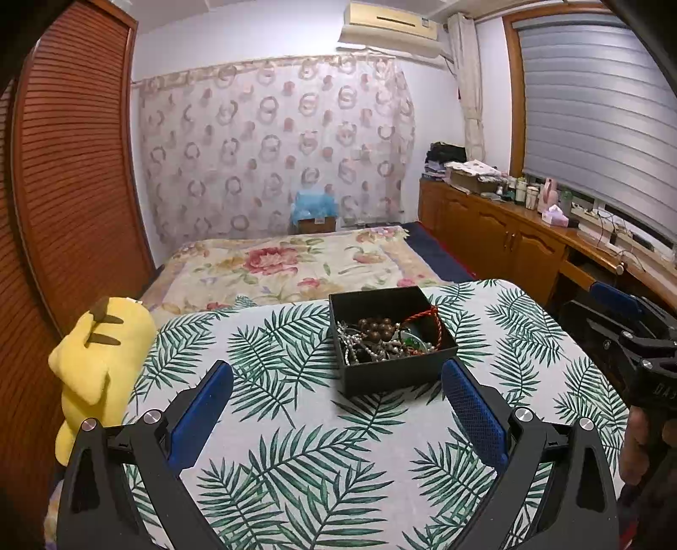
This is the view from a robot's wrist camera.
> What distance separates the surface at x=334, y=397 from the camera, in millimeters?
I'd estimate 271 mm.
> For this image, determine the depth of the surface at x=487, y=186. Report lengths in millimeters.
Somewhere near 1479 mm.
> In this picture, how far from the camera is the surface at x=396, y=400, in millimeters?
Approximately 265 mm.
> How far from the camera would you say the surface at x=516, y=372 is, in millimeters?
276 mm or so.
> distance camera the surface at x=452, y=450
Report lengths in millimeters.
It's roughly 205 mm from the lens.
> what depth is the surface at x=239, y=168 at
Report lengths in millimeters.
About 1784 mm from the camera.
